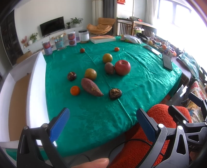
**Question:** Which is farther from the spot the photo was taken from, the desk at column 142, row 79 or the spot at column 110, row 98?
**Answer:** the desk at column 142, row 79

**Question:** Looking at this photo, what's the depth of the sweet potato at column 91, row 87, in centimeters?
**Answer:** 25.1 cm

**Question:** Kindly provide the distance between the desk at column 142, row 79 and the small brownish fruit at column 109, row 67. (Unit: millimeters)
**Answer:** 153 mm

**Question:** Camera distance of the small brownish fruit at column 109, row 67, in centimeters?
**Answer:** 31.5 cm

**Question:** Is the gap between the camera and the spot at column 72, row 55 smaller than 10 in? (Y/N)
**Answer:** N

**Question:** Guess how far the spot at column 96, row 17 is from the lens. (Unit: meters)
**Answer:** 2.024 m

